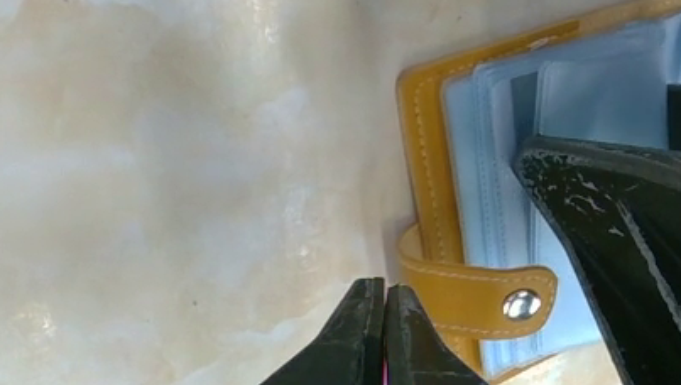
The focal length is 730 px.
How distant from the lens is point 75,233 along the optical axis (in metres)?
0.158

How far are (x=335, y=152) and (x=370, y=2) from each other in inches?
1.45

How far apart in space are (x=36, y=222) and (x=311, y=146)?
6.3 centimetres

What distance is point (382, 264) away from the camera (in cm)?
19.7

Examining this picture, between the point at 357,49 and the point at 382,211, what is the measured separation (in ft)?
0.141

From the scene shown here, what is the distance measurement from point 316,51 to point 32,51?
6.0cm

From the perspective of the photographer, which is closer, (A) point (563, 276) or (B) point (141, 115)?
(B) point (141, 115)

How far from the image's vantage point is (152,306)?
171mm

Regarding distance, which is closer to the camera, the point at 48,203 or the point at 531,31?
the point at 48,203

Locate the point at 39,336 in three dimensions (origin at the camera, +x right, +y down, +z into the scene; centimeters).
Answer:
(-6.5, 3.1, 16.1)

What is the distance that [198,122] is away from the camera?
6.41 inches

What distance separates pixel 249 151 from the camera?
170 millimetres

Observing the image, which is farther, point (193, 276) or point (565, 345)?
point (565, 345)

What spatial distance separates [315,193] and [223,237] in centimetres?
2.5

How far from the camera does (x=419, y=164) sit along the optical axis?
0.191 m

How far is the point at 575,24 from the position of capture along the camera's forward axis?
0.202 metres

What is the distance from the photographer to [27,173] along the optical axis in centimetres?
15.0

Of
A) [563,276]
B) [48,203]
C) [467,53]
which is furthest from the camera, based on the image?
[563,276]

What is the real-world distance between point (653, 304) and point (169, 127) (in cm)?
11.6

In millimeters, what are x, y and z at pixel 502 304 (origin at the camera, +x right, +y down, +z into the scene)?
(41, 28, 181)

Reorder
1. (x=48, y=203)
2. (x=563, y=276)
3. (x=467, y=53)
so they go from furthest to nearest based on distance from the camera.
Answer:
1. (x=563, y=276)
2. (x=467, y=53)
3. (x=48, y=203)

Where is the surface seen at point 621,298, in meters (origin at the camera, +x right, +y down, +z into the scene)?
(0.068, 0.026, 0.173)

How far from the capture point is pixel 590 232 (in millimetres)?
176
